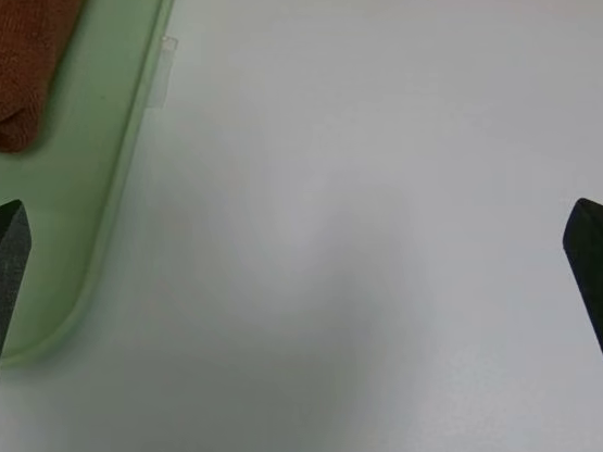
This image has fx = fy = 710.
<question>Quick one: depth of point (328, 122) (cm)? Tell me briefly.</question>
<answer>The range from the camera to point (328, 122) is 26.5 cm.</answer>
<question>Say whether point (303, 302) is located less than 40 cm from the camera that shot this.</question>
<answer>yes</answer>
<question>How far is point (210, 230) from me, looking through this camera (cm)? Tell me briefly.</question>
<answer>In this image, the depth of point (210, 230) is roughly 24.8 cm.</answer>
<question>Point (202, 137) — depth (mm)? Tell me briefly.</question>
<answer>The z-distance from the camera to point (202, 137) is 260 mm.</answer>
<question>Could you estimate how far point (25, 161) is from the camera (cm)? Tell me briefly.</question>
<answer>The depth of point (25, 161) is 25.1 cm.</answer>
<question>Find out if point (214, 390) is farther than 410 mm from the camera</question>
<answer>no</answer>
